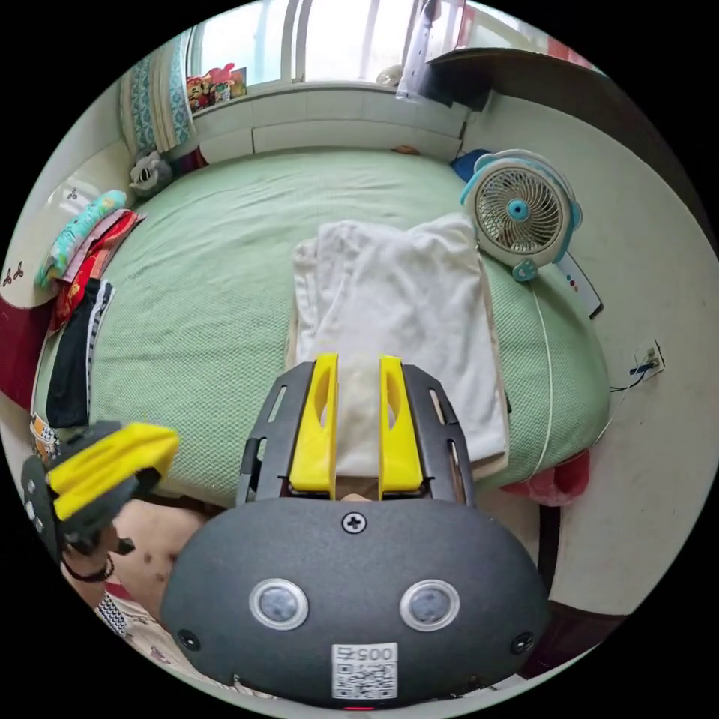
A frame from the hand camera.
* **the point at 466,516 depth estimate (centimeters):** 4.2
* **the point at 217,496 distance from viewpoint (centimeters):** 24.5
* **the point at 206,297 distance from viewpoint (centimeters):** 35.4
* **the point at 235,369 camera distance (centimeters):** 29.9
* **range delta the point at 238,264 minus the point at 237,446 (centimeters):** 13.6
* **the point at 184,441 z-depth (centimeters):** 24.8
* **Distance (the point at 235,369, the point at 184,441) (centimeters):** 14.7
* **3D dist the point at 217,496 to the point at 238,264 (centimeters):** 45.2
